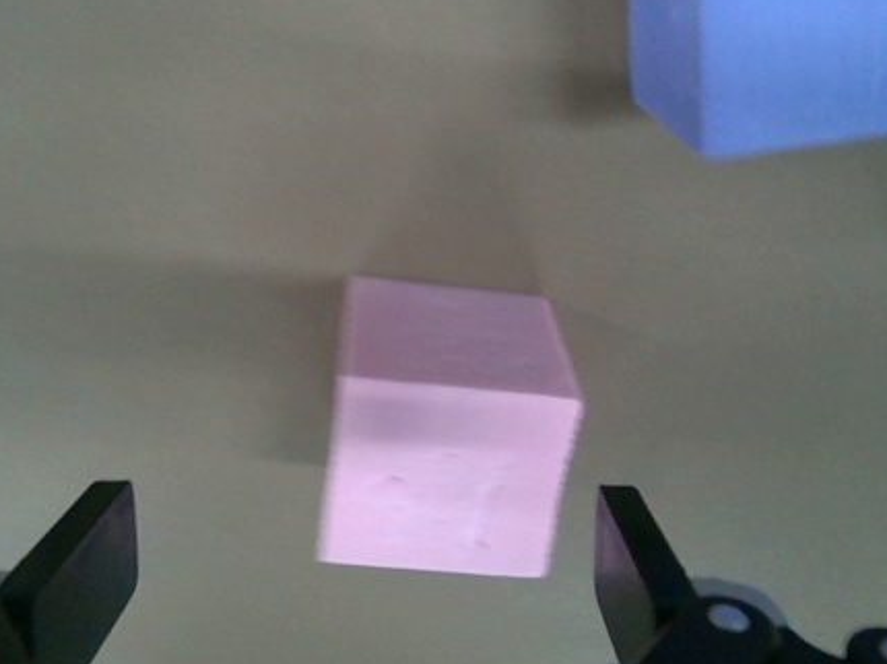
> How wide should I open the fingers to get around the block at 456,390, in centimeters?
5.8 cm.
